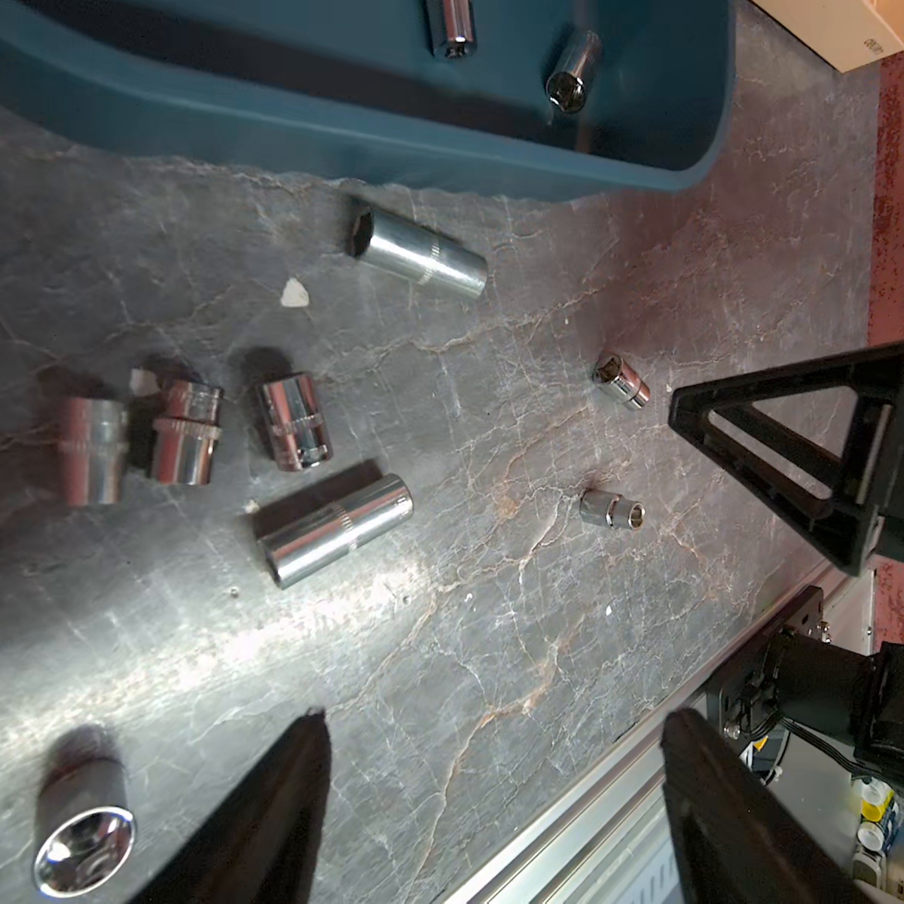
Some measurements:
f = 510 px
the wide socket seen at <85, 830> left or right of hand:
Left.
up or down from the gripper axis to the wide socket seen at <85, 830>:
Down.
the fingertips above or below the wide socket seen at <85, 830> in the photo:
Above.
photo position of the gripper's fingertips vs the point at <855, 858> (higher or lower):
Higher.
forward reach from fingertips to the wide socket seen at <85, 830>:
7 millimeters.
